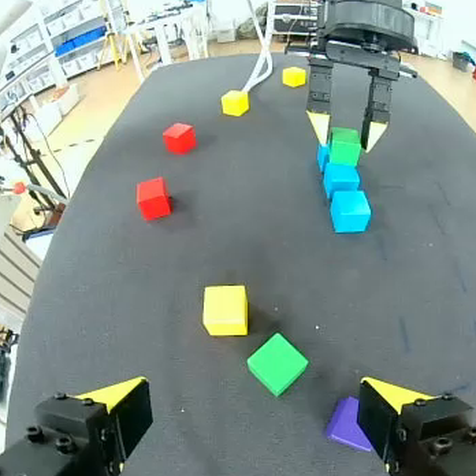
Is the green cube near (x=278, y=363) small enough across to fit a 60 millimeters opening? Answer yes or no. Yes
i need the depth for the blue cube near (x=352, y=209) Along the camera's viewing axis, the blue cube near (x=352, y=209) is 251 millimeters out.
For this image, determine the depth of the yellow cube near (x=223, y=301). The depth of the yellow cube near (x=223, y=301) is 210 millimeters.
